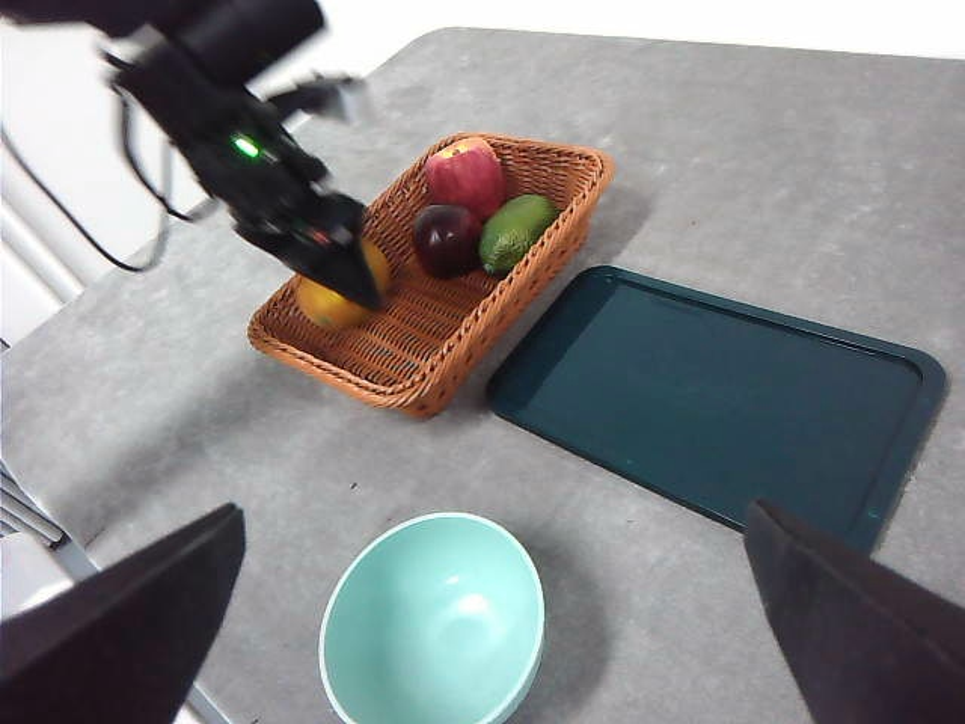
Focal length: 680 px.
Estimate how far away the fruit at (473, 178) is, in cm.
59.8
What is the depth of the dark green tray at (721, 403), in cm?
43.9
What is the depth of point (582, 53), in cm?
82.4
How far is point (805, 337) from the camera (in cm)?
46.3
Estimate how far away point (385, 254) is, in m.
0.61
